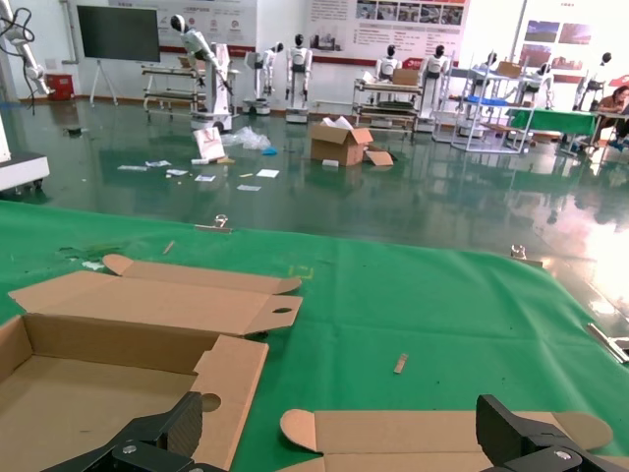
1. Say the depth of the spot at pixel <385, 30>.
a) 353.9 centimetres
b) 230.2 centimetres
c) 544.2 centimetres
c
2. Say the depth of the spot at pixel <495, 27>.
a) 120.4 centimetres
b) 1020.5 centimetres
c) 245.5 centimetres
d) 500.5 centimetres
d
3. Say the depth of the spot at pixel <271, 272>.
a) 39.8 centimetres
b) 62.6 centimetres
b
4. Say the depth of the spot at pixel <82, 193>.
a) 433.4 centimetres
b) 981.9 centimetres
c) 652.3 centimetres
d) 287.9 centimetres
d
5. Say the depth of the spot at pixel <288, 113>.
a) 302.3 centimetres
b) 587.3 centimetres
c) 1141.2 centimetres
b
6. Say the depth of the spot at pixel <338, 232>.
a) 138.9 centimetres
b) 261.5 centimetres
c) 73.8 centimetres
b
